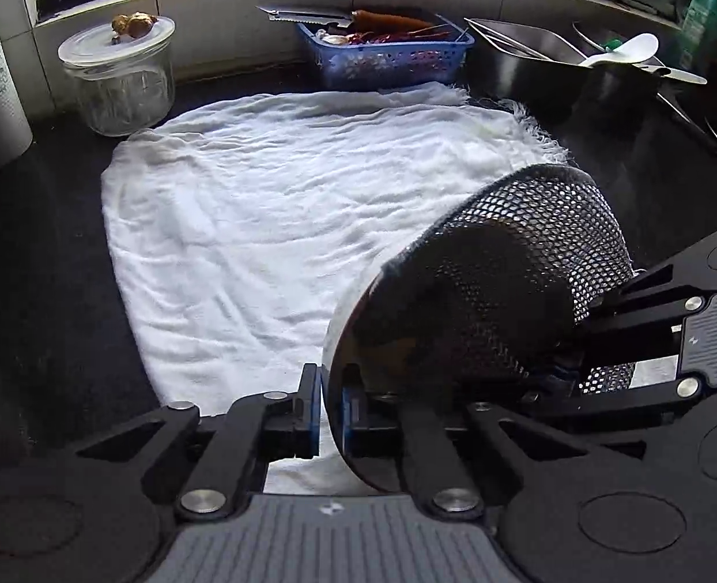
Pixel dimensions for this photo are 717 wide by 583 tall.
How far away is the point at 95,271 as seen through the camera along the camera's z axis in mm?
233

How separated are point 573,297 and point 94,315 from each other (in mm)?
245

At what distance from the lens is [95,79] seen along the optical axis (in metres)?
0.258

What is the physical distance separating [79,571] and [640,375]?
0.282 meters

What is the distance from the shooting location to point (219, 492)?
0.061 m

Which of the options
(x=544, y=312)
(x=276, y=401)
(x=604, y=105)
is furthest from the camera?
(x=604, y=105)

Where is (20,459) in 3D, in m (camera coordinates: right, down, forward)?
(-0.172, 0.091, 0.159)

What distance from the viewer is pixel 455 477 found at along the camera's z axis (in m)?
0.067

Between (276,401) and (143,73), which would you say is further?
(143,73)

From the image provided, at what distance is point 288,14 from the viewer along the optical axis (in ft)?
1.150

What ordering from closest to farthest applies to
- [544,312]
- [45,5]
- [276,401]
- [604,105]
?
[276,401] → [544,312] → [45,5] → [604,105]

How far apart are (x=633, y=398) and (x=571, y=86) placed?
40.7 cm

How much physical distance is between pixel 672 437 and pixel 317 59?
38.0cm

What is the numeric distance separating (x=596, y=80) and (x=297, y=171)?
40.7cm

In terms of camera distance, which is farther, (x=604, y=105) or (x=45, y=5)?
(x=604, y=105)

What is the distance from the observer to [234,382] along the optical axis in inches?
8.03

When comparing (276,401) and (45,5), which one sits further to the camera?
(45,5)

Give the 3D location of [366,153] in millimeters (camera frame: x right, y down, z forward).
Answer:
(7, -105, 316)

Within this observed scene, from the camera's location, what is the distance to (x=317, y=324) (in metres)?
0.231

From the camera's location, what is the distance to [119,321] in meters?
0.216

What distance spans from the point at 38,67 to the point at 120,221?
0.232 m

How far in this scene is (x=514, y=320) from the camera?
148mm

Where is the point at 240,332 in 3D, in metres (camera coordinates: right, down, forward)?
(-0.062, 0.022, 0.221)
